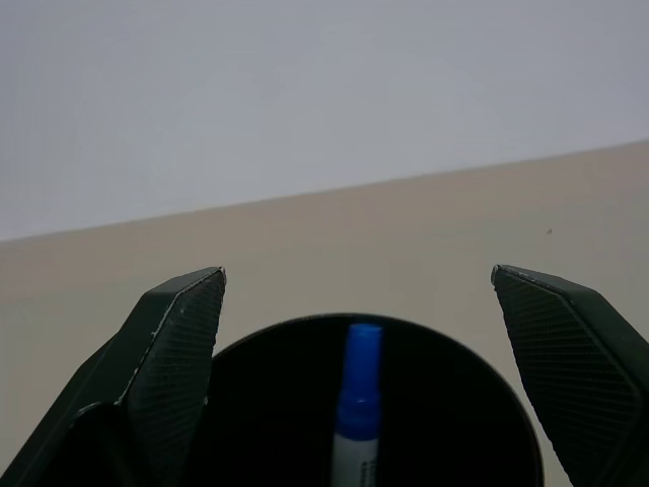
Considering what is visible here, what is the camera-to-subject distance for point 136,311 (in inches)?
2.73

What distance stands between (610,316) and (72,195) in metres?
0.67

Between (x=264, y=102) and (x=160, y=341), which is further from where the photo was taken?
(x=264, y=102)

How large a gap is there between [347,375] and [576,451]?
71 mm

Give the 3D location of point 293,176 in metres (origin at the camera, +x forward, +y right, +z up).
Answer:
(0.633, -0.050, 0.111)

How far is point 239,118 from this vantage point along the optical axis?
579mm

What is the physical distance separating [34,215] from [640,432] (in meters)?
0.71

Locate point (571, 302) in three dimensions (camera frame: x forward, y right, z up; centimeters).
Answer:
(7.2, 4.5, -1.0)

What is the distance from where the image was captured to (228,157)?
600 mm

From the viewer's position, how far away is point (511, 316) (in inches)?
3.66

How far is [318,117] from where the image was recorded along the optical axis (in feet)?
1.97

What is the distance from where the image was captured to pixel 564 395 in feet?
0.24

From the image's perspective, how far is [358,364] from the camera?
12.7 cm

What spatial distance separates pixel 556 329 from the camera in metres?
0.07

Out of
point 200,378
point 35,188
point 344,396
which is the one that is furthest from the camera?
point 35,188

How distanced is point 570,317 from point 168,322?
71 mm

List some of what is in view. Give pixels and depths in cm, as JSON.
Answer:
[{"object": "blue-capped marker", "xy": [356, 381], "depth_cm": 12.8}]

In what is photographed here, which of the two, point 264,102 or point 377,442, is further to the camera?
point 264,102
